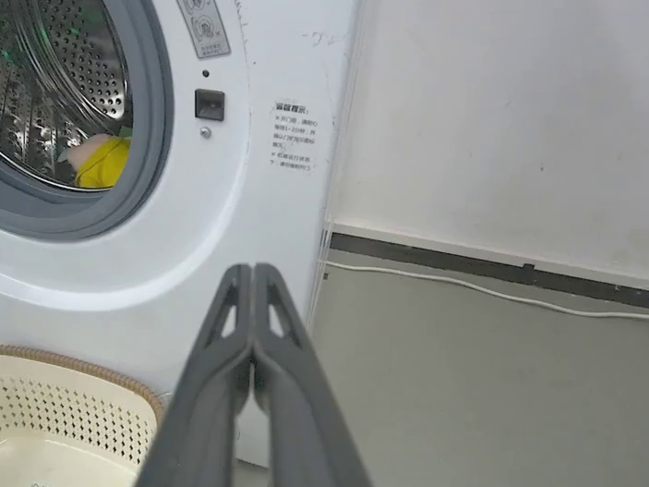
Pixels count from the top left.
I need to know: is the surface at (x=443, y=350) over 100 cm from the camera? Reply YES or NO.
NO.
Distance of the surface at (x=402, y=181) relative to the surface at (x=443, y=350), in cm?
31.9 cm.
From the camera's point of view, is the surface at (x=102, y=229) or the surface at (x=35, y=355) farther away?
The surface at (x=35, y=355).
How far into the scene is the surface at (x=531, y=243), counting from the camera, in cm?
94.5 cm.
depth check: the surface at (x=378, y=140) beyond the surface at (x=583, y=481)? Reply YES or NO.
YES.
